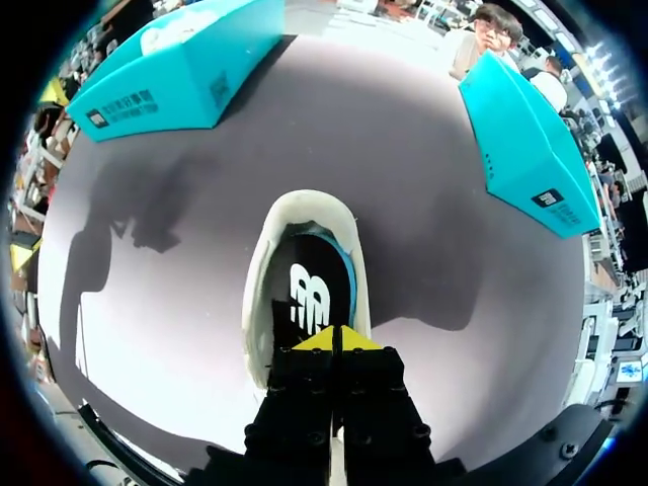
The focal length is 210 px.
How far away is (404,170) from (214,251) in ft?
0.784

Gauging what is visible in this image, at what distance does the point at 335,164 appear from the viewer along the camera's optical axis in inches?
9.10

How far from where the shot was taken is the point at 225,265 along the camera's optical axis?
19.2cm

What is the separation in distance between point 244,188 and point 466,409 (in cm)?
41.8

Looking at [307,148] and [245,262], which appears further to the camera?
[307,148]

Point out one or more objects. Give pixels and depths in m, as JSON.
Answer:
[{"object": "insole", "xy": [309, 294], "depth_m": 0.125}]

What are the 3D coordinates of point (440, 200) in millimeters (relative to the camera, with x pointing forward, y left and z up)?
(248, -132, 62)

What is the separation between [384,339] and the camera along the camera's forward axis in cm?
20.6

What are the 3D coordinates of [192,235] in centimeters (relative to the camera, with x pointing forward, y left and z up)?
(19.0, 15.6, 1.5)

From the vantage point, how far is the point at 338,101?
0.825 feet

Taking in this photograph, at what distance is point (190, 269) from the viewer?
0.604ft

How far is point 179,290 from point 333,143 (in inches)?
9.59

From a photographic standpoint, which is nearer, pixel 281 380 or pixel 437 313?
pixel 281 380

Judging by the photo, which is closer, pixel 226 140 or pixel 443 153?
pixel 226 140

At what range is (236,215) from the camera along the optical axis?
0.203m

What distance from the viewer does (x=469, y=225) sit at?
0.251 meters

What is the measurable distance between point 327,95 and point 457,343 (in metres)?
0.380

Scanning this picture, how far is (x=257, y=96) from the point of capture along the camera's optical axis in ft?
0.765
